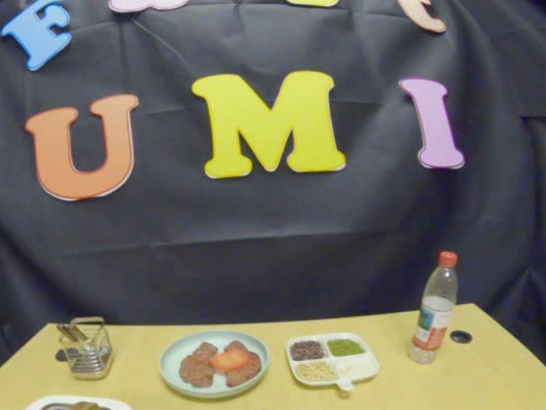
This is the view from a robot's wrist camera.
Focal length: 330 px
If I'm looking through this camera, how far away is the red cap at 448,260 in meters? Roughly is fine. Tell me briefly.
It's 0.50 metres away.
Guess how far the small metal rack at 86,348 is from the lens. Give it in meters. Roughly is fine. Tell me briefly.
It's 0.44 metres away.
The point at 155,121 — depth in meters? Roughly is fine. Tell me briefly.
It's about 0.77 metres away.
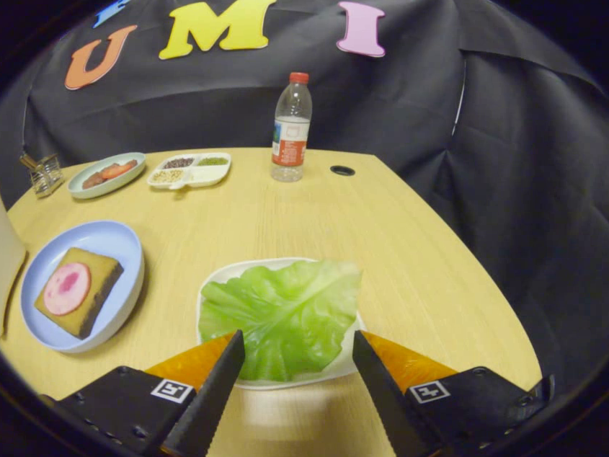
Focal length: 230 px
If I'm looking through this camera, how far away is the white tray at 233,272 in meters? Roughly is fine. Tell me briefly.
It's 0.23 metres away.
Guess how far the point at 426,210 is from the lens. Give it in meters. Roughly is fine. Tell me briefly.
It's 0.39 metres away.
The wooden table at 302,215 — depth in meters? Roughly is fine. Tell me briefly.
It's about 0.34 metres away.
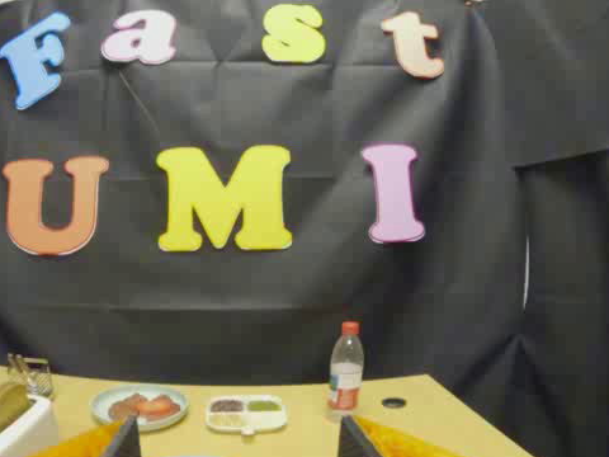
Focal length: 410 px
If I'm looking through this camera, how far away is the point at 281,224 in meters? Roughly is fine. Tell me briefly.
It's 1.07 metres away.
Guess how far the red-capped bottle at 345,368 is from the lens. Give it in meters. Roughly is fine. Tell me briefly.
It's 0.71 metres away.
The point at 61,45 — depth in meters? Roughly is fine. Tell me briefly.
It's about 0.97 metres away.
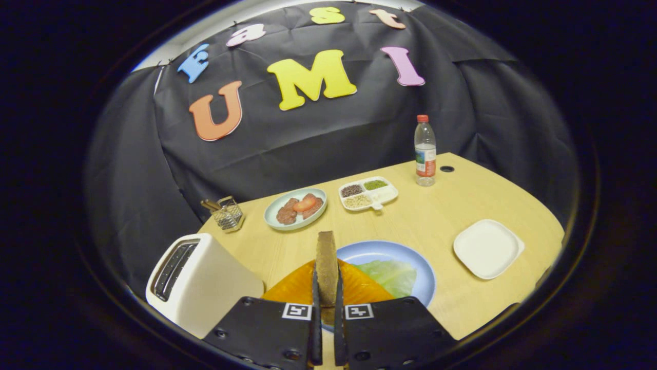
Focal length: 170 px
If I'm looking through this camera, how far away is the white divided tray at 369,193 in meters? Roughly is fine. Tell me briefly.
It's 0.46 metres away.
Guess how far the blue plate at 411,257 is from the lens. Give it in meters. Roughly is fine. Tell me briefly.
It's 0.22 metres away.
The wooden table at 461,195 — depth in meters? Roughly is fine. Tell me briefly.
It's about 0.35 metres away.
